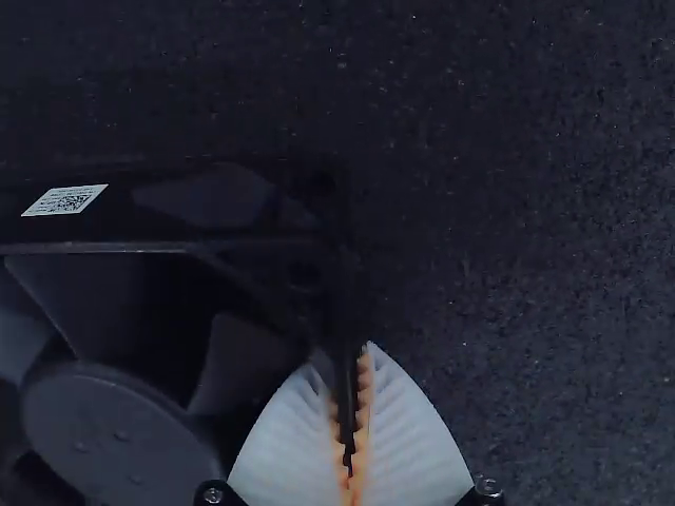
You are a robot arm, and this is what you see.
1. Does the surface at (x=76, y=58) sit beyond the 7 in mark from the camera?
no
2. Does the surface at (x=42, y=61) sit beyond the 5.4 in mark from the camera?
no
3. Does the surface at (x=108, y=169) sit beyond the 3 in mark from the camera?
yes
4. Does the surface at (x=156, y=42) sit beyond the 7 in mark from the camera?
no
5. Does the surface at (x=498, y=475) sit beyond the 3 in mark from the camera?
yes
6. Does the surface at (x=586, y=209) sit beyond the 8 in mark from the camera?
no
